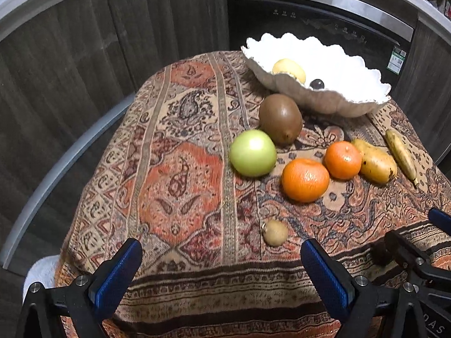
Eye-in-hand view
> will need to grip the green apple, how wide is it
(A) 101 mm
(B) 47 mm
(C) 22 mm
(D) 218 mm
B
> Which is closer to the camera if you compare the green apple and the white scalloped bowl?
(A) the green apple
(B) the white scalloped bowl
A
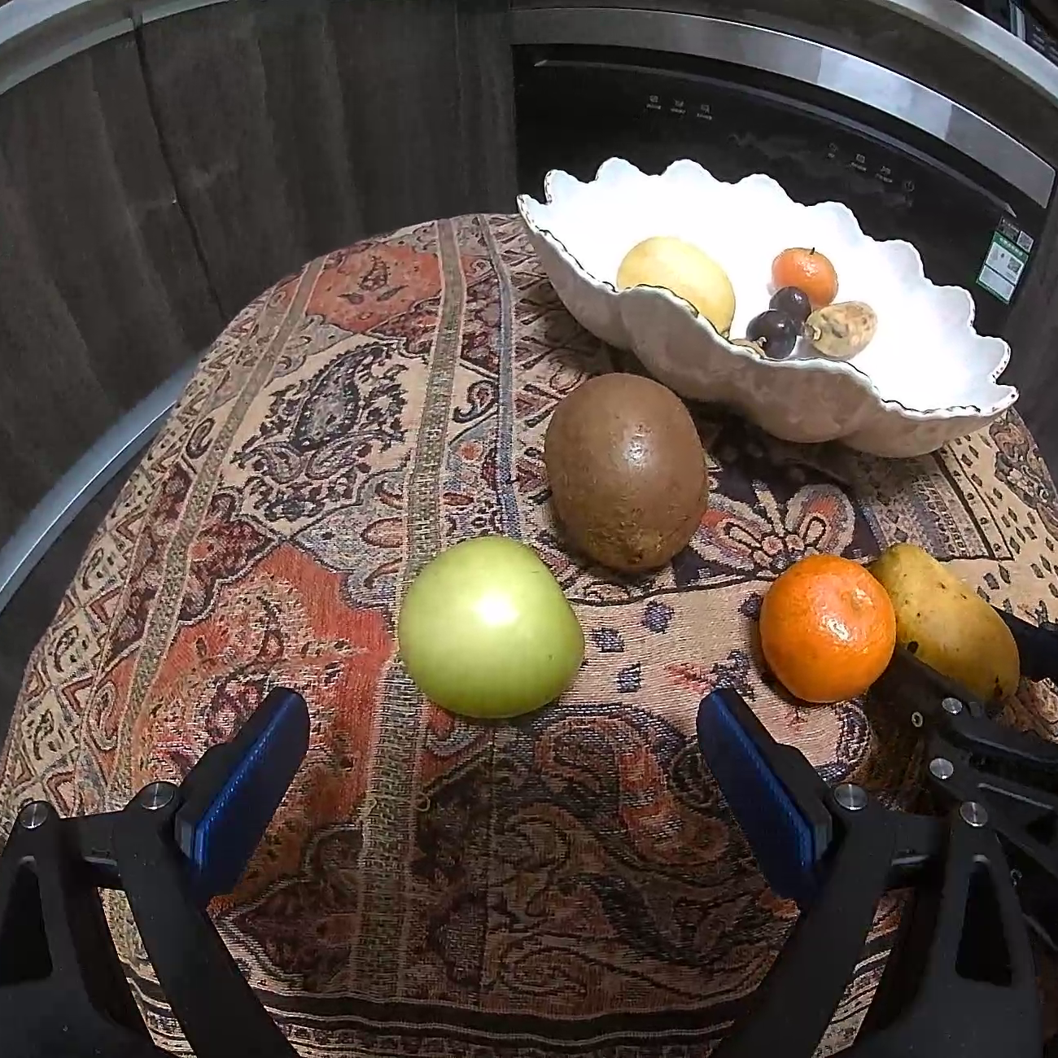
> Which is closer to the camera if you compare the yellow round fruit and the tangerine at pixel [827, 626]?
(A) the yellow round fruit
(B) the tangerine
B
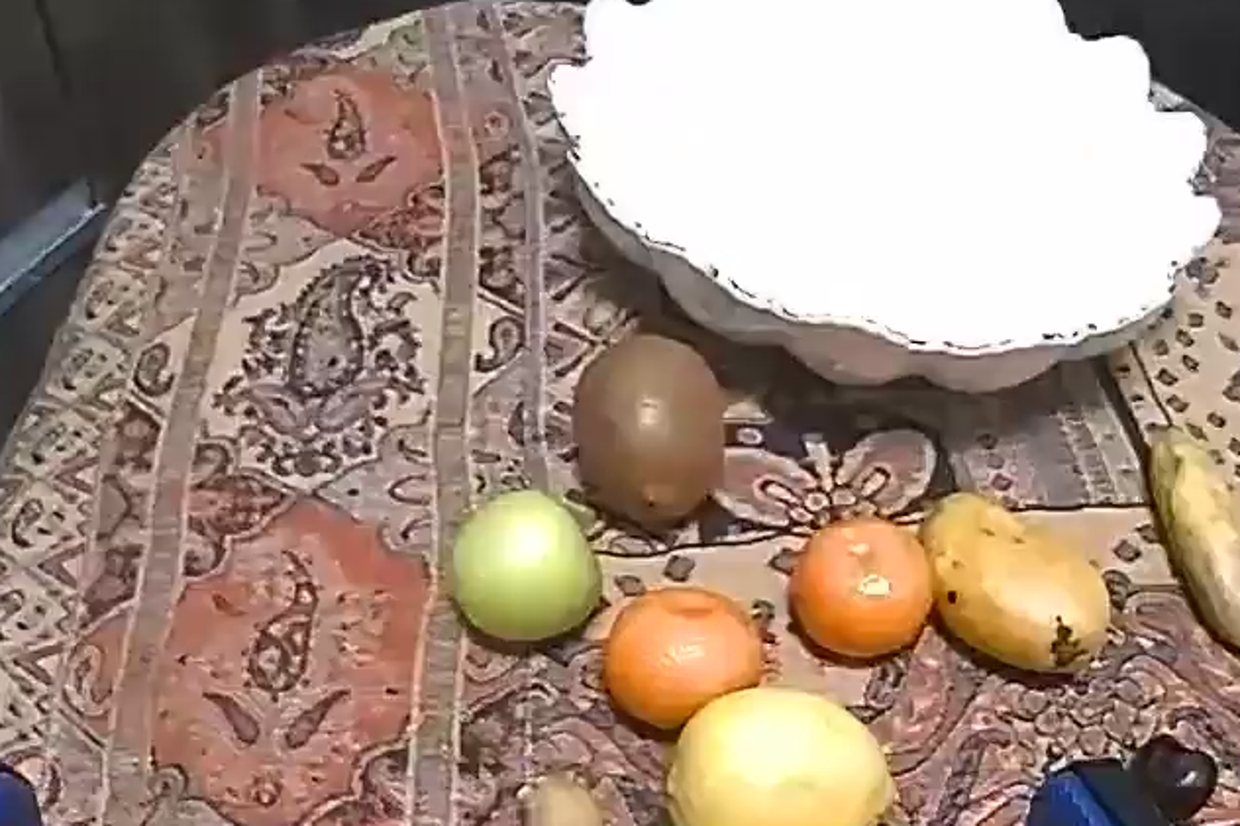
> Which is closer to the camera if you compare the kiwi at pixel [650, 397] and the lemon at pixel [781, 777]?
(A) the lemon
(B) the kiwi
A
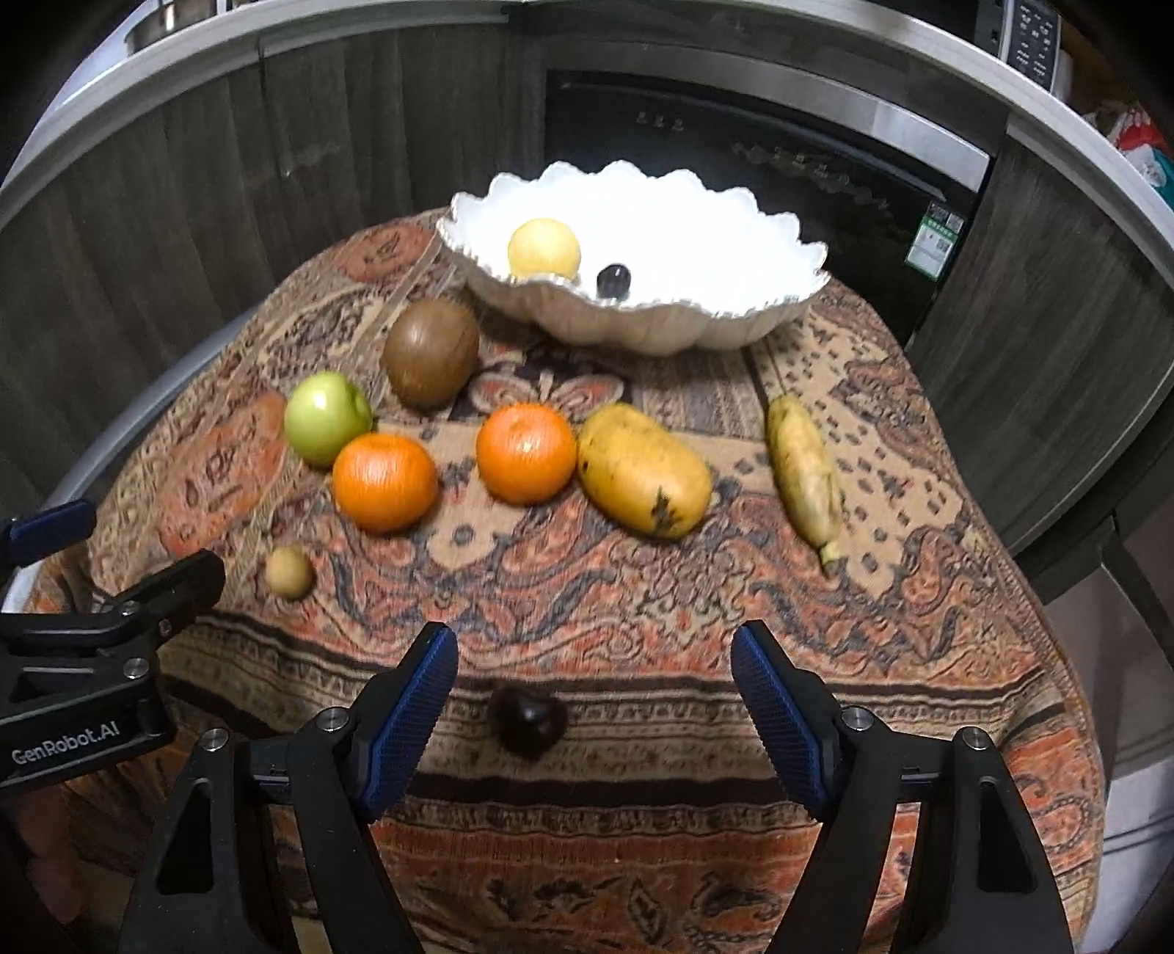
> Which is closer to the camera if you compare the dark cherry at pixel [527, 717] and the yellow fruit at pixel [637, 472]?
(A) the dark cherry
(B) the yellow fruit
A
